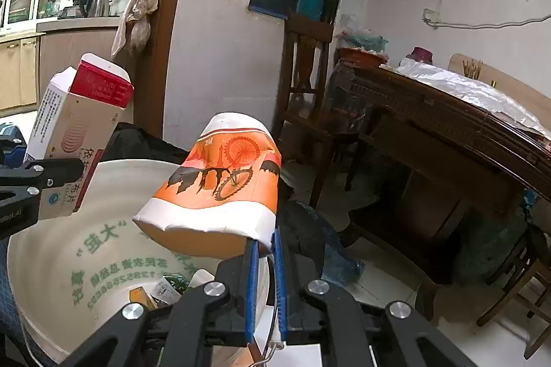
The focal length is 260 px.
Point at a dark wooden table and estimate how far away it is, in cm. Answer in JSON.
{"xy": [457, 131], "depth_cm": 38.9}
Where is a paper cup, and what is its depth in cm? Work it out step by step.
Pixel: (222, 187)
Endpoints: (184, 255), (274, 142)
Size in the image = sqrt((274 - 184)^2 + (255 - 142)^2) = 144 px
True size: about 8.3 cm
Distance = focal length * true size / size in the image = 260 * 8.3 / 144 = 15.0 cm
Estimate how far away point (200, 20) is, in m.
0.92
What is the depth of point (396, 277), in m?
0.96
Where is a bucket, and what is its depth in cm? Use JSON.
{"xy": [51, 247], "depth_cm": 20.8}
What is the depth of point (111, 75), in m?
0.14
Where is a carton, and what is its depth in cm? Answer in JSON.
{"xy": [72, 131], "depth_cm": 13.4}
